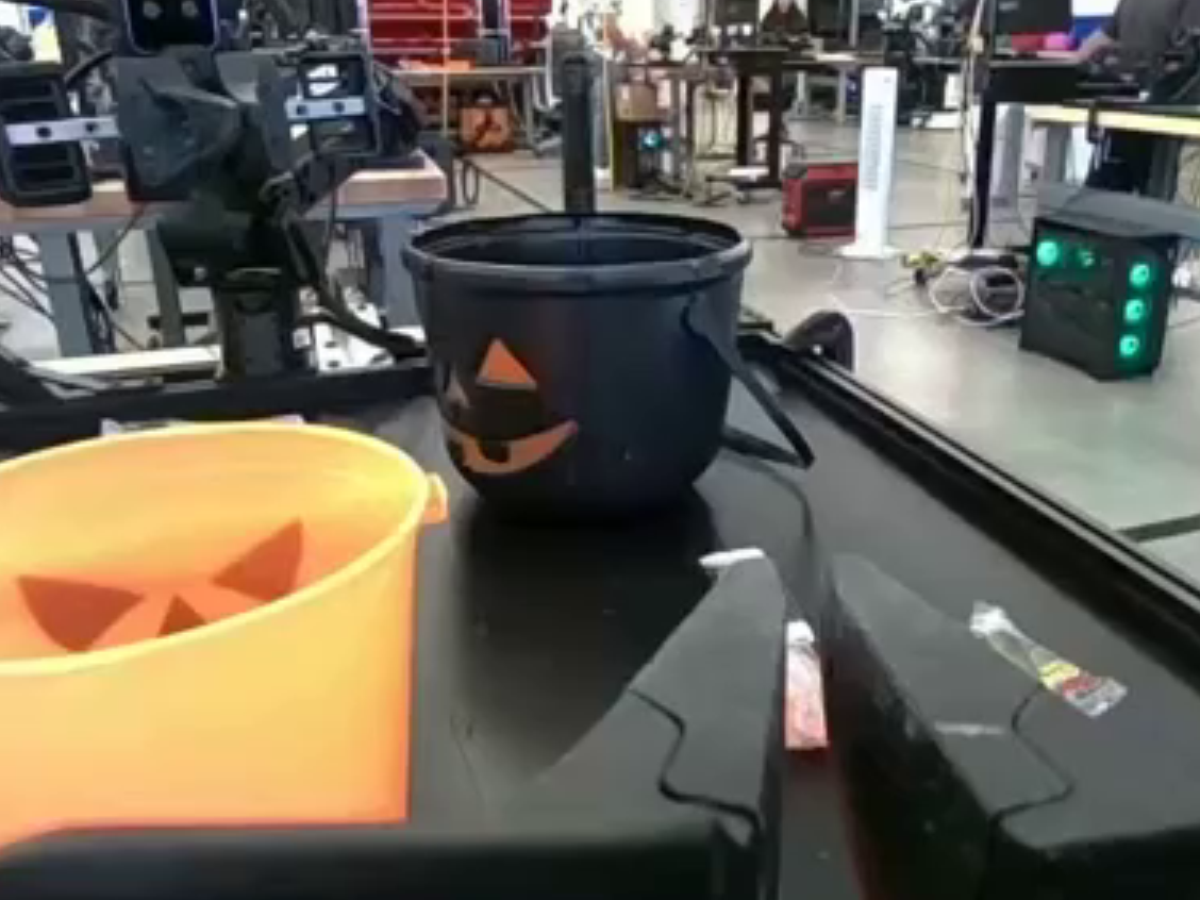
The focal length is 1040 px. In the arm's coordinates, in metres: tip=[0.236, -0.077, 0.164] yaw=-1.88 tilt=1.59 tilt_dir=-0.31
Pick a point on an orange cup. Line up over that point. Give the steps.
Orange cup: at (71, 601)
Where the gripper would land: below the image
Error right in the image ≈ -0.204 m
Error up in the image ≈ 0.190 m
Image right, in the arm's axes = (cos(yaw), sin(yaw)) = (cos(-1.88), sin(-1.88)) = (-0.304, -0.953)
Image up, in the arm's axes = (-sin(yaw), cos(yaw)) = (0.953, -0.304)
Move = error right · image right + error up · image up = -0.204 · (-0.304, -0.953) + 0.190 · (0.953, -0.304) = (0.243, 0.137) m
Target = tip + move = (0.236, -0.077) + (0.243, 0.137) = (0.479, 0.060) m
Length of the move = √(0.243² + 0.137²) = 0.279 m
Lined up to begin with (within 0.02 m)? 0.279 ≥ 0.02, so no
